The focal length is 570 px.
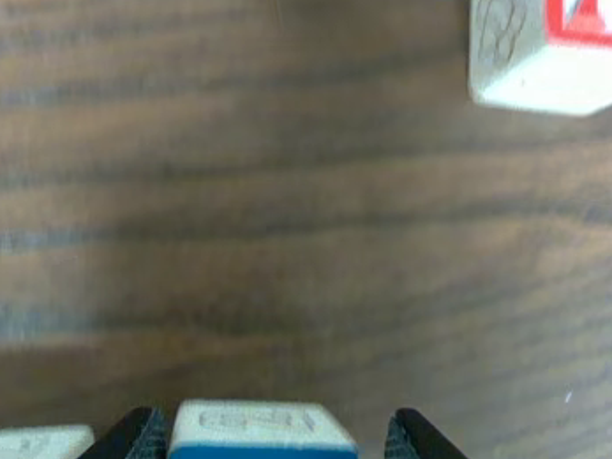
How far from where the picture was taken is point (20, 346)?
0.110 m

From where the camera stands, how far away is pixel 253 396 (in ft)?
0.383

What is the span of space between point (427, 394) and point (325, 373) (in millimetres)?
23

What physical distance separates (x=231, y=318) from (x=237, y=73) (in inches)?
2.06

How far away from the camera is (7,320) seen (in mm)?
110

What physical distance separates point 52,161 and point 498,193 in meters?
0.096

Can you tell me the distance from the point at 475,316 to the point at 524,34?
0.190 feet

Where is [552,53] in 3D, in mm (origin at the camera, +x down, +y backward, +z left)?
(-32, -106, -44)

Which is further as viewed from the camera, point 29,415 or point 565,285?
point 565,285

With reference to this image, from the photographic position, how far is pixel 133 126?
0.118 m

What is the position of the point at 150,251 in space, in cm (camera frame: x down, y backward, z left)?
(0.5, -11.6, 3.2)

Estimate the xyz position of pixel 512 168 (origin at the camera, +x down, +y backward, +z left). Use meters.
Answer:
(-0.014, -0.131, -0.046)

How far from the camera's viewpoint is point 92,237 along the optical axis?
11.4 centimetres

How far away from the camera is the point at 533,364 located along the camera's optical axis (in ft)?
0.417

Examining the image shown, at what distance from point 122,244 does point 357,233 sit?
0.049 metres

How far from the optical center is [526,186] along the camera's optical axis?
0.430 ft

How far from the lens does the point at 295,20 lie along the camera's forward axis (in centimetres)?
12.6

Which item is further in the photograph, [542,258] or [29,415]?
[542,258]

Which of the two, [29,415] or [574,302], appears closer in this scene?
[29,415]

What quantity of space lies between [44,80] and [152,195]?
33 millimetres

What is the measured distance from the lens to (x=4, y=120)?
0.114m
